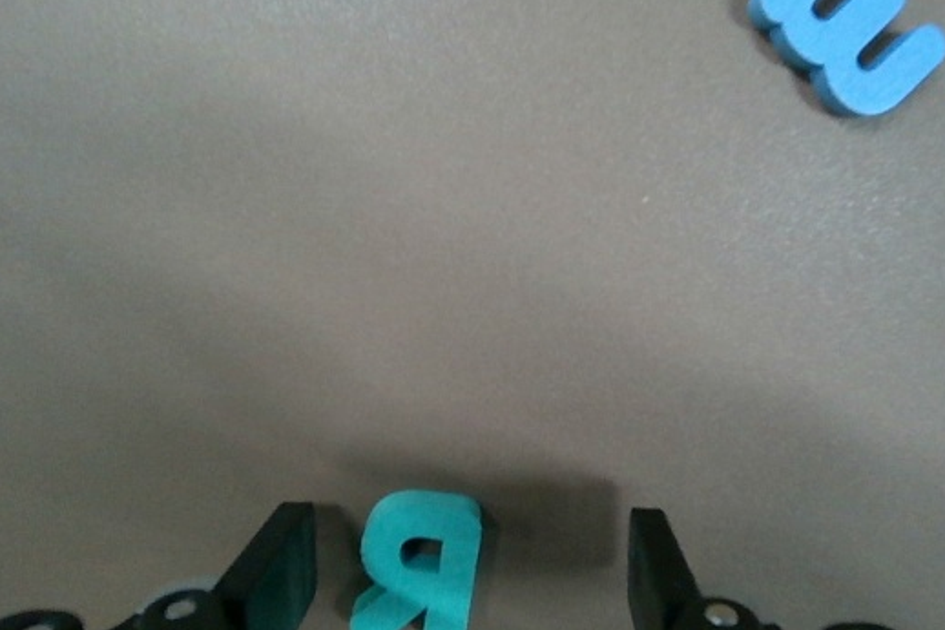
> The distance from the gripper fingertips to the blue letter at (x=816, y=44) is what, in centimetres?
13.4 cm.
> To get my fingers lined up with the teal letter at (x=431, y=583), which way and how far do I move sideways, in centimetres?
0.8 cm left.
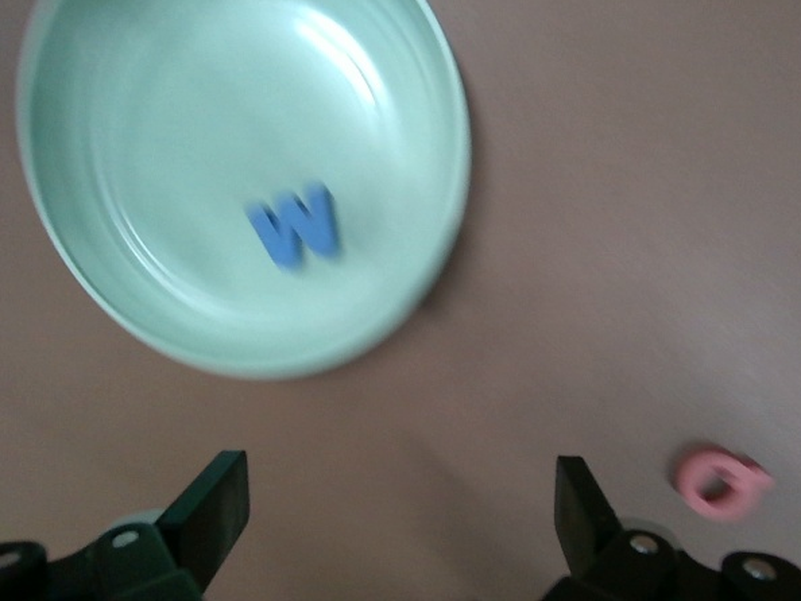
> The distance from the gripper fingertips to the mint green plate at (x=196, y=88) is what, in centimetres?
19.4 cm.
